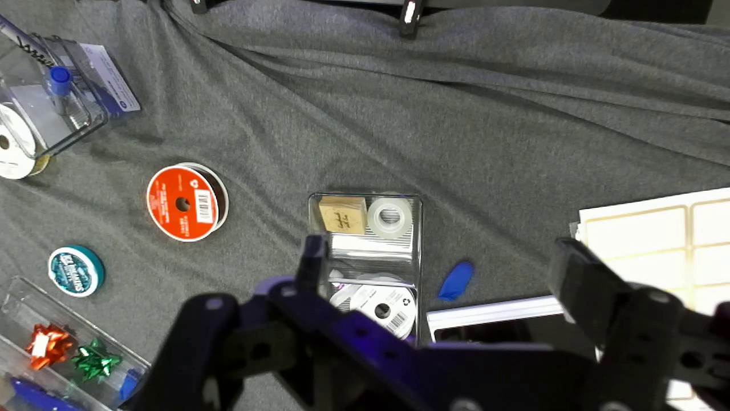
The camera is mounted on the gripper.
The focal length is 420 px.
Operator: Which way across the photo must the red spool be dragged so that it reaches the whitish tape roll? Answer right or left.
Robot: Right.
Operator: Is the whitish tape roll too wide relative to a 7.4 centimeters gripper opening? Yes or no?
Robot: No.
